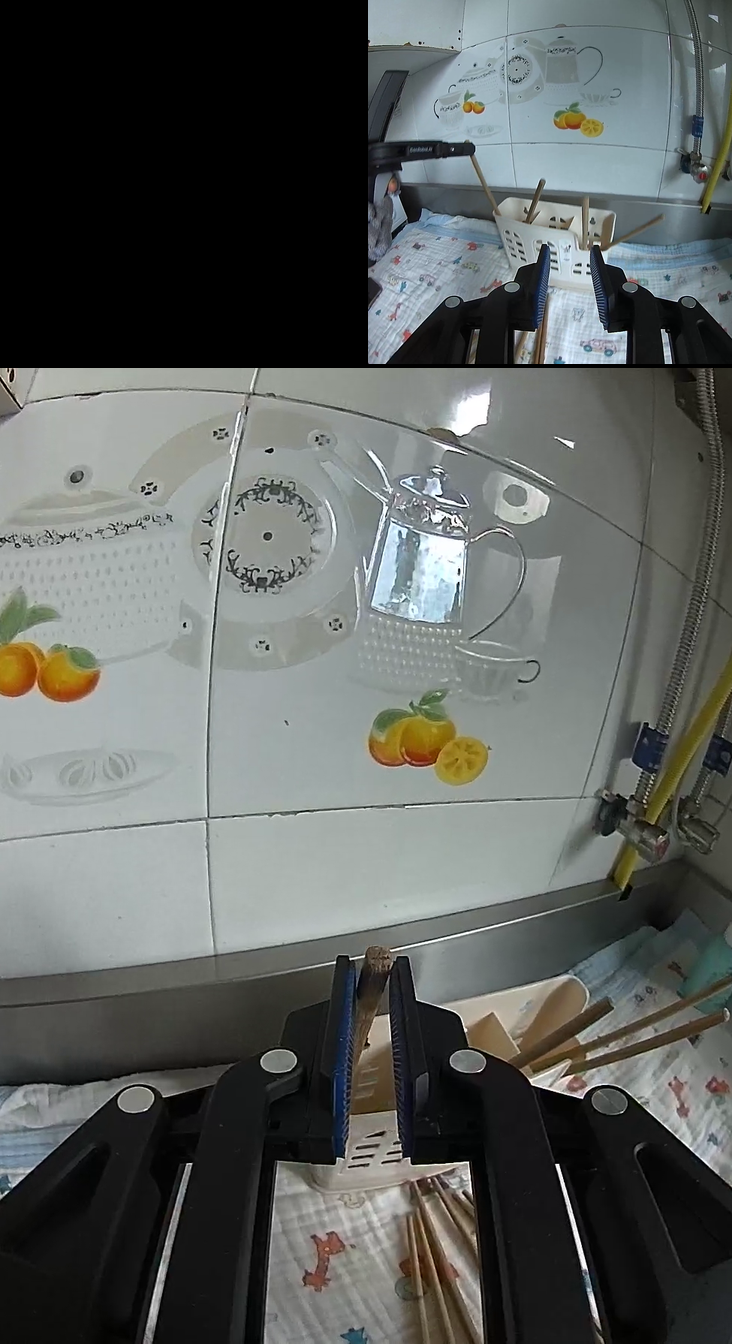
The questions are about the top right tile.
In this picture, how far from the camera is the printed quilted cloth at (447, 272)? In millimeters, please. Just the number.
Answer:
363
Which is closer to the camera if you compare the surface at (707, 308) and the surface at (509, 52)?
Answer:
surface at (707, 308)
What's the 3D distance the surface at (707, 308) to the printed quilted cloth at (447, 272)? In millimeters, please. Just the number.
Answer:
538
What depth does the camera see the surface at (645, 131) at? In millimeters, please. Just the number.
Answer:
347
depth from camera for the surface at (666, 318)
In millimeters, please. Just the number.
Answer:
54
Could you estimate how far the surface at (686, 129) is from the camera? In millimeters, please. Just the number.
Answer:
317
For the log: distance between the surface at (574, 181) and the surface at (675, 94)? In millimeters, please. Just the number.
Answer:
286
